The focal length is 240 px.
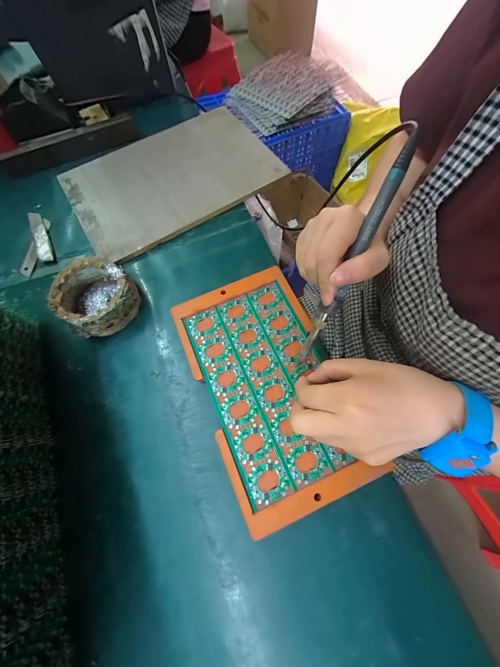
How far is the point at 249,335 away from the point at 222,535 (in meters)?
0.19

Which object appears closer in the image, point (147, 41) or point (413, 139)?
point (413, 139)

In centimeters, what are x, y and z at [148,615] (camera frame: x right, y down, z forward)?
(-8.4, 23.3, 20.0)

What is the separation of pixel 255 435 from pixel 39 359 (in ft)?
0.82

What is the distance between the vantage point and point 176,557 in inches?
8.32

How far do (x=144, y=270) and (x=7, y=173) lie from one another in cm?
28.9

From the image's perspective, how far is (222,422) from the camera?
241 millimetres

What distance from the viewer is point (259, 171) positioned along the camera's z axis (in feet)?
1.22

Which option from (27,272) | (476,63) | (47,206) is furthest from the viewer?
(47,206)

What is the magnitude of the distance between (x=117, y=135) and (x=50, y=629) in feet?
1.91

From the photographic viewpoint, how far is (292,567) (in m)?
0.21

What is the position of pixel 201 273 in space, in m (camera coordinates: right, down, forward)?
(-0.064, -0.078, 0.318)

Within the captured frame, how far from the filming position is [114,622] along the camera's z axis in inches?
7.82

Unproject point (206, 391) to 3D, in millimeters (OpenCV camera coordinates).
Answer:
(-47, 63, 263)

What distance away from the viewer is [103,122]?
374 mm

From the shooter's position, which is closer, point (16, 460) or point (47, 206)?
point (16, 460)

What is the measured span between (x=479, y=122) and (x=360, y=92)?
2386mm

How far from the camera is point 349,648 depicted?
0.19 m

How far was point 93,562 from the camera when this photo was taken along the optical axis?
211mm

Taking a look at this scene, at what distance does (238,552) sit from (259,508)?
1.65 inches

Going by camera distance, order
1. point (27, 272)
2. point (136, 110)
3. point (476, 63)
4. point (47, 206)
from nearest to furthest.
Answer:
point (476, 63) → point (27, 272) → point (47, 206) → point (136, 110)

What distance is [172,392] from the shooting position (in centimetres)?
26.4

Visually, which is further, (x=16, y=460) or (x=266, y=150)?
(x=266, y=150)
